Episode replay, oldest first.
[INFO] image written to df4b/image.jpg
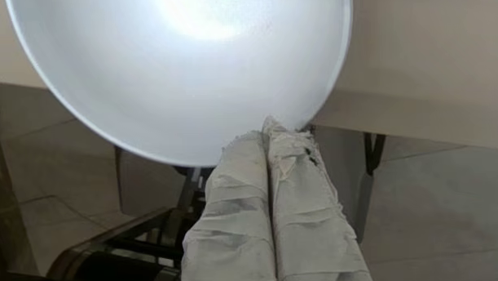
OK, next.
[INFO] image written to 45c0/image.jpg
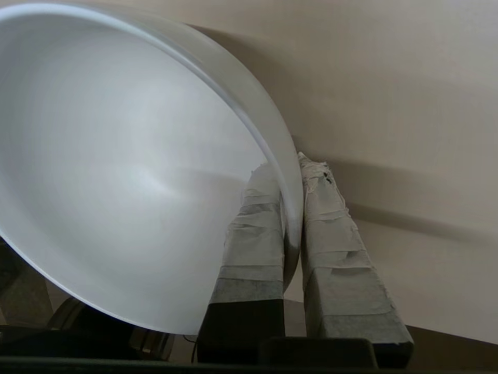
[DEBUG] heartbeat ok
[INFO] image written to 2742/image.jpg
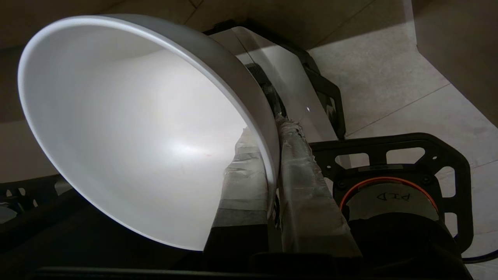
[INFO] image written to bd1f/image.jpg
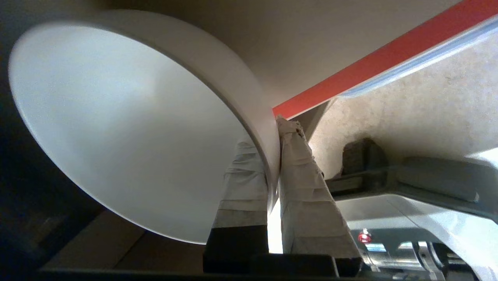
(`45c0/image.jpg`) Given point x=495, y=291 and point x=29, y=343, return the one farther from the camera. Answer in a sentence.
Point x=29, y=343 is more distant.
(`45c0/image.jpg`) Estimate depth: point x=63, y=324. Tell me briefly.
Approximately 0.498 m.
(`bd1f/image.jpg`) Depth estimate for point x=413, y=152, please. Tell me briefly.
About 0.625 m.
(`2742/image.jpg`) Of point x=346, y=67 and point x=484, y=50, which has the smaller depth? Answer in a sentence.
Point x=484, y=50 is closest.
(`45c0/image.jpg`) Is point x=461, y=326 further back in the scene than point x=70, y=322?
Nope
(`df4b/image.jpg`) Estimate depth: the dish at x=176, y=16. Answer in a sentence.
It's 0.212 m away.
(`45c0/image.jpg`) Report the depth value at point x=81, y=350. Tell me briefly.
About 0.452 m from the camera.
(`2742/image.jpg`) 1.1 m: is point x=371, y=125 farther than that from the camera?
Nope
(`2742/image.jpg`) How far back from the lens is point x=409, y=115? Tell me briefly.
0.830 m or so.
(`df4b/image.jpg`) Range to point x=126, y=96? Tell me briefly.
0.205 m or so.
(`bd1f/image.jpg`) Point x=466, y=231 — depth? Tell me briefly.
Approximately 0.406 m.
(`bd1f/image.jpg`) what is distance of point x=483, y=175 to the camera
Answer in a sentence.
It's about 0.491 m away.
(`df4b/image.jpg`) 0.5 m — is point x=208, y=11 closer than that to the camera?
Yep
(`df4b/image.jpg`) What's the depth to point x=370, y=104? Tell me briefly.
Estimated at 0.235 m.
